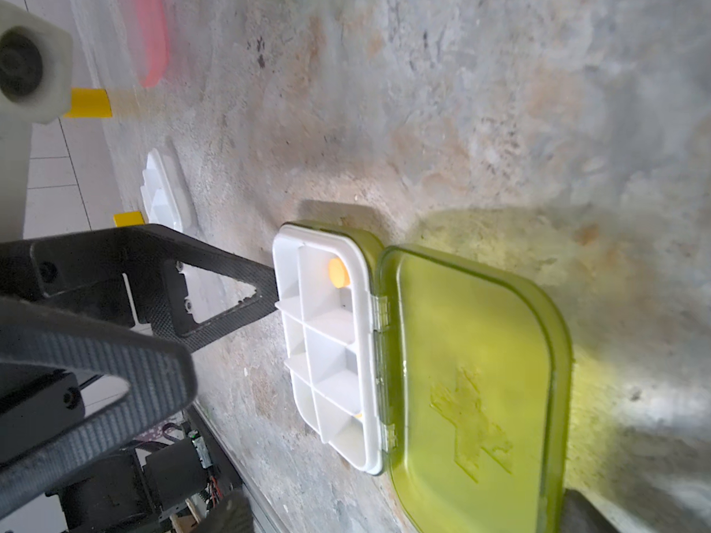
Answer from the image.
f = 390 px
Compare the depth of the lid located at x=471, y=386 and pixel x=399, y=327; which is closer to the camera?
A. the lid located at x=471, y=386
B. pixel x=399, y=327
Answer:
A
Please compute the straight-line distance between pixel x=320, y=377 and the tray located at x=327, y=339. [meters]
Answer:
0.020 m.
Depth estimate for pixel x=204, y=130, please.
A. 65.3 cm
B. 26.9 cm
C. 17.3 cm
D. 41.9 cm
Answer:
B
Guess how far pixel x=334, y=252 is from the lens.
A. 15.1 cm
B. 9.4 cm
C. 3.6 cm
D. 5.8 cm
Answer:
A
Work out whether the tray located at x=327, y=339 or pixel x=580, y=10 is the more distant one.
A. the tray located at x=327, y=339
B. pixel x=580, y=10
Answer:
A
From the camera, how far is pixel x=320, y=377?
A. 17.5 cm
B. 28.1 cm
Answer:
A
